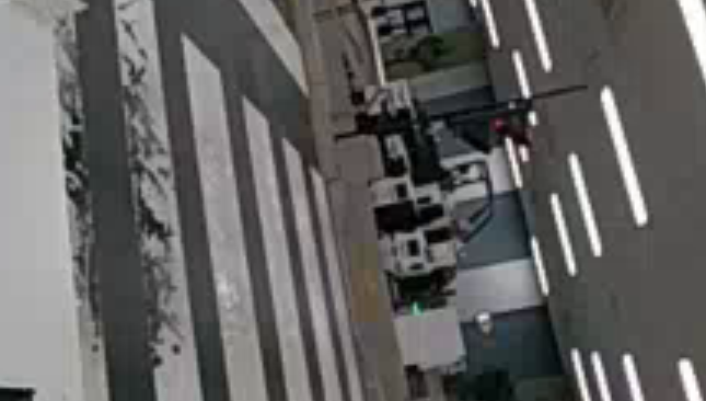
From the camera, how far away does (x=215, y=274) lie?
3.25 metres

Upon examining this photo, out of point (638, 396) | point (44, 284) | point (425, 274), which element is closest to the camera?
point (44, 284)

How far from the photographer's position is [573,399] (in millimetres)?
14373

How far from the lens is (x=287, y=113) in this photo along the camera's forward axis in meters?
5.76

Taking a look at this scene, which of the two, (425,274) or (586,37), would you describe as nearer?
(586,37)

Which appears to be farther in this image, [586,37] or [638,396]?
[638,396]

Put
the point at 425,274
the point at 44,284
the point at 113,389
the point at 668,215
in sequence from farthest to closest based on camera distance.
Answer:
1. the point at 425,274
2. the point at 668,215
3. the point at 113,389
4. the point at 44,284

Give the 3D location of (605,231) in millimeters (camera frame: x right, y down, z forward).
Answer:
(2719, 333, 7990)

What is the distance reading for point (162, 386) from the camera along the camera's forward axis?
2.48 m

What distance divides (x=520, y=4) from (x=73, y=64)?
8.67 meters

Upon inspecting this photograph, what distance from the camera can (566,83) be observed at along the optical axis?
8.36 m

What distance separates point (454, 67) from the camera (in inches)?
599.25

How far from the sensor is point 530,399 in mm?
14616

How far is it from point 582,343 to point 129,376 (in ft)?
33.00

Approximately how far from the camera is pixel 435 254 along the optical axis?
397.56 inches

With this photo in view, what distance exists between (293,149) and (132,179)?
3063 millimetres

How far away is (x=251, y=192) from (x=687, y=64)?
283.0 centimetres

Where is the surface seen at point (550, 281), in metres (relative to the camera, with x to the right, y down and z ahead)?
(3.689, 1.518, 13.896)

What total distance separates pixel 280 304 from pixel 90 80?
2174 millimetres

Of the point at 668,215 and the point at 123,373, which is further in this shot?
the point at 668,215

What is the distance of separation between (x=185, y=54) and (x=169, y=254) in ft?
3.90

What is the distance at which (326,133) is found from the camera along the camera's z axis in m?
6.84

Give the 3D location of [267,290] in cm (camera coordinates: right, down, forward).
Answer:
(-49.7, 51.3, 405.7)
